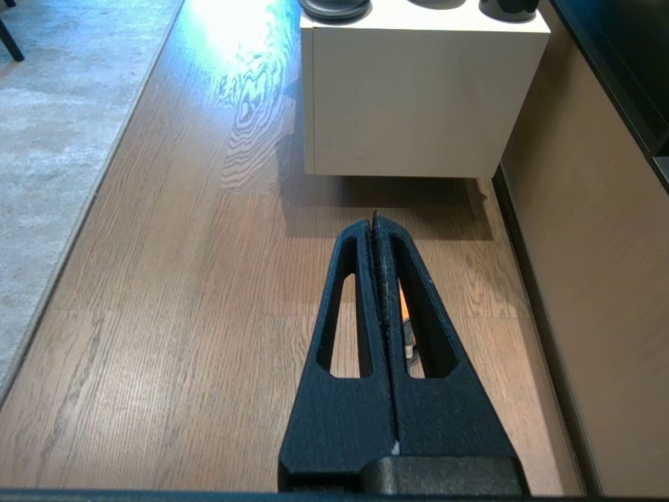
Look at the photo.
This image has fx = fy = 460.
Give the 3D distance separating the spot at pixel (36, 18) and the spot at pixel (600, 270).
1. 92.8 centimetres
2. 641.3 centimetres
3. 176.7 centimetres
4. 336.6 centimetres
3

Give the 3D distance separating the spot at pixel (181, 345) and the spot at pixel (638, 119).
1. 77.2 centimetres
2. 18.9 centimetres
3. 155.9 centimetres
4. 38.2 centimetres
1

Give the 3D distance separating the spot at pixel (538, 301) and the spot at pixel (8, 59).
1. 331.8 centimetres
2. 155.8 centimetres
2

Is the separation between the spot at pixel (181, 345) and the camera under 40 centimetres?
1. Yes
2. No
2

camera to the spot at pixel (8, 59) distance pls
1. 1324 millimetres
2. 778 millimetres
1

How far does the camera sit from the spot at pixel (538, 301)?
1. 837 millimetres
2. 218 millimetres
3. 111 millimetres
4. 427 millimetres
1

